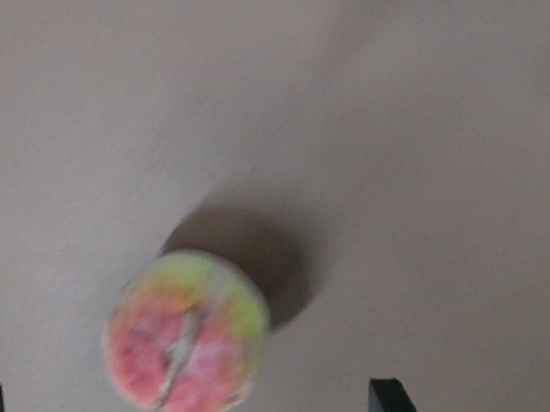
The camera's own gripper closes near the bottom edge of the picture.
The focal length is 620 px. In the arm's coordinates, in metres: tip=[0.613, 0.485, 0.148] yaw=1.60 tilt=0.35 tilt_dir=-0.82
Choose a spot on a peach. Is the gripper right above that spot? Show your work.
Peach: at (188, 336)
Going straight down, the gripper lands at: (282, 192)
Error right in the image ≈ -0.030 m
Error up in the image ≈ -0.047 m
Image right, in the arm's axes = (cos(yaw), sin(yaw)) = (cos(1.60), sin(1.60)) = (-0.029, 1.000)
Image up, in the arm's axes = (-sin(yaw), cos(yaw)) = (-1.000, -0.029)
Move = error right × image right + error up × image up = -0.030 × (-0.029, 1.000) + (-0.047) × (-1.000, -0.029) = (0.048, -0.029) m
New position = tip + move = (0.613, 0.485) + (0.048, -0.029) = (0.661, 0.456) m
Distance to move = √(0.048² + (-0.029)²) = 0.056 m
Lined up (within 0.02 m)? 0.056 ≥ 0.02, so no
